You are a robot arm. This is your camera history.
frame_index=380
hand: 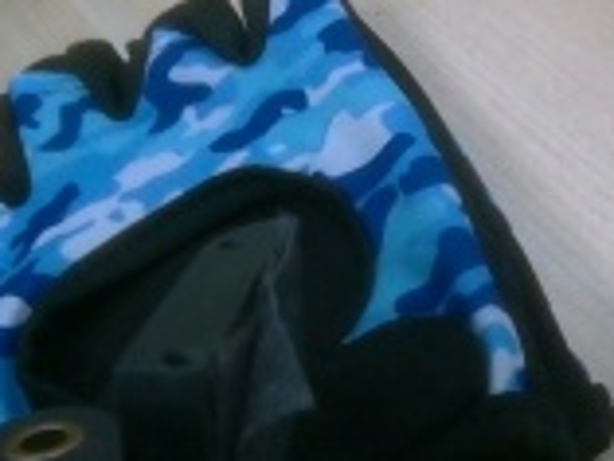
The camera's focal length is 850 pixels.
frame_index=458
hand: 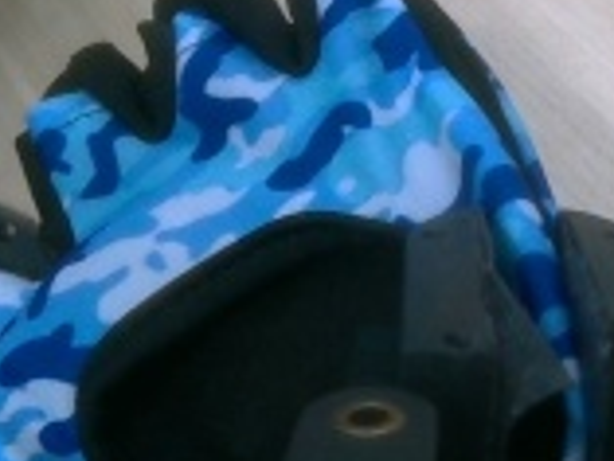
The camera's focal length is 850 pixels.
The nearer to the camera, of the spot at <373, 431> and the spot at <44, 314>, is the spot at <373, 431>.
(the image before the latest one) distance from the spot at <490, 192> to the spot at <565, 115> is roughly 2 centimetres
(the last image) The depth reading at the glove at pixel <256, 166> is 10 centimetres.
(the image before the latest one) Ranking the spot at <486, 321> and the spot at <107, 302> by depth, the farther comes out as the spot at <107, 302>.
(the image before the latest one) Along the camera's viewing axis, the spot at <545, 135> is 15 centimetres out.
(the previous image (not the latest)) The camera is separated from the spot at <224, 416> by 7 centimetres.
